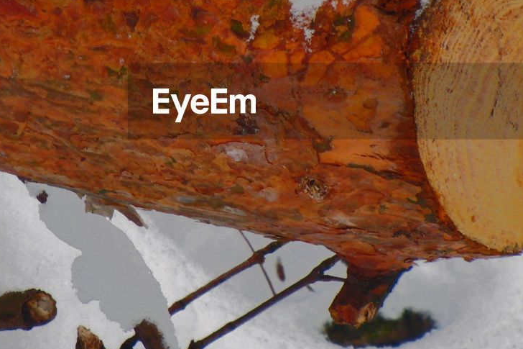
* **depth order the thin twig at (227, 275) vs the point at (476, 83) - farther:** the thin twig at (227, 275)
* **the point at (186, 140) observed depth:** 296 millimetres
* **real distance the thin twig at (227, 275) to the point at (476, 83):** 266 millimetres
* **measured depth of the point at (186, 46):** 279 millimetres
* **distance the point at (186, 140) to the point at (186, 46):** 38 millimetres
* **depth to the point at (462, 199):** 297 millimetres
